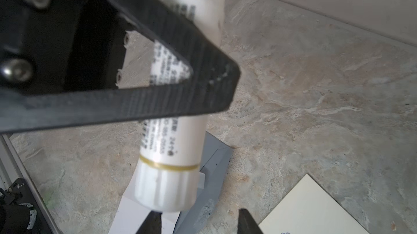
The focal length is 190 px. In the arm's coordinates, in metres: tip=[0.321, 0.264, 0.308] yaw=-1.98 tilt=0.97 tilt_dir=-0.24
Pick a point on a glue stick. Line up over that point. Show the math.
Glue stick: at (176, 139)
Spot straight below the gripper: (192, 221)
Gap right in the image ≈ 0.004 m
Gap up in the image ≈ 0.025 m
Image right, in the arm's axes = (cos(yaw), sin(yaw)) = (cos(-1.98), sin(-1.98)) = (-0.398, -0.917)
Image up, in the arm's axes = (-sin(yaw), cos(yaw)) = (0.917, -0.398)
Move = gap right × image right + gap up × image up = 0.004 × (-0.398, -0.917) + 0.025 × (0.917, -0.398) = (0.021, -0.014) m
New position = tip + move = (0.321, 0.264) + (0.021, -0.014) = (0.342, 0.250) m
Length of the move = √(0.021² + (-0.014)²) = 0.025 m
Lined up already (within 0.02 m)? 0.025 ≥ 0.02, so no
